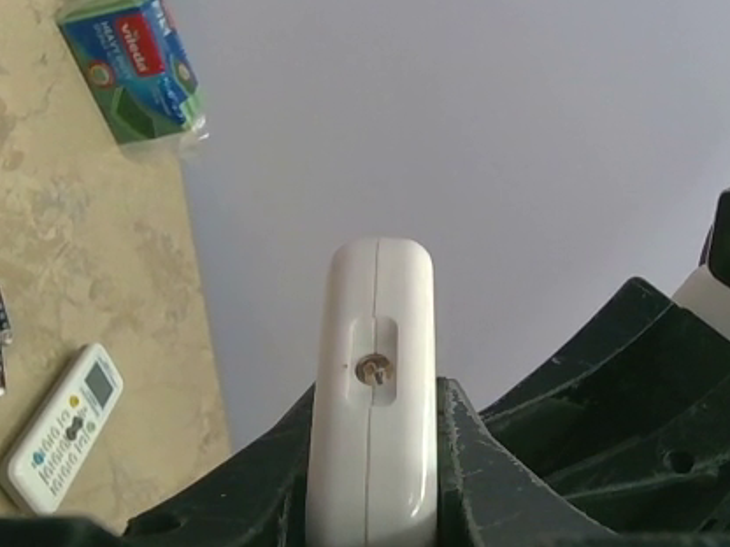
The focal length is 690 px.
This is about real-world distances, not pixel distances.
dist the spot at pixel 18,179 to the spot at pixel 193,447: 31.1 cm
sensor-to-spot at pixel 462,276 distance: 76.8 cm
the spot at pixel 451,461 to the spot at pixel 64,100 dist: 58.4 cm
